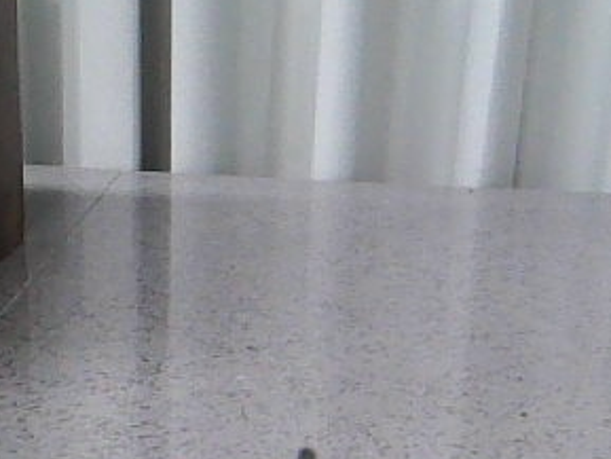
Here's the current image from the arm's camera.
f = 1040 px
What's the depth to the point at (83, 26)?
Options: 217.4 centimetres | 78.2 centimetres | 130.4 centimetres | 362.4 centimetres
78.2 centimetres
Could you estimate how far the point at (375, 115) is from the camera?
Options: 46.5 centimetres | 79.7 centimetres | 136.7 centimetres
79.7 centimetres
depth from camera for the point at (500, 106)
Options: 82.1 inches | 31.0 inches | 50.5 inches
31.0 inches
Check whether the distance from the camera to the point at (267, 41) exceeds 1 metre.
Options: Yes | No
No
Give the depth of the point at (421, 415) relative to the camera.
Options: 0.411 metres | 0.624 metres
0.411 metres
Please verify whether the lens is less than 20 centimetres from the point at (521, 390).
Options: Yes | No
No
